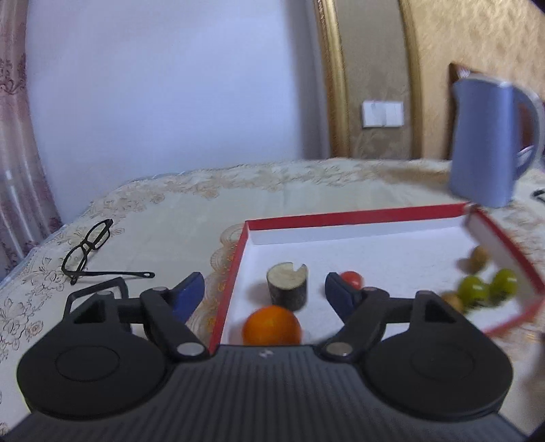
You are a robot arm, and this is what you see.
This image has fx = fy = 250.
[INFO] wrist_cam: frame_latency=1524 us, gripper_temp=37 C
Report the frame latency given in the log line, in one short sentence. The frame latency is 1524 us.
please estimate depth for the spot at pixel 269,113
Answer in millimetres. Close to 845 mm.
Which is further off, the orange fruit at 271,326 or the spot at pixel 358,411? I'd go with the orange fruit at 271,326.
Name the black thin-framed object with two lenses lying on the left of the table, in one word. Glasses
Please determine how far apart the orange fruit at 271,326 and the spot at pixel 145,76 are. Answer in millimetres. Straight line: 927 mm.
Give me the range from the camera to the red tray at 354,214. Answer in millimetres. 289 mm from the camera.
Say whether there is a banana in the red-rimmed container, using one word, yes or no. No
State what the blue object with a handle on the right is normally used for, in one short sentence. It is normally used for holding and pouring liquids.
